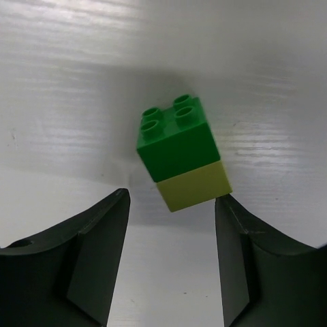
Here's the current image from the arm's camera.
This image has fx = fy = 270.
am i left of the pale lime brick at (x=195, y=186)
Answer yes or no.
yes
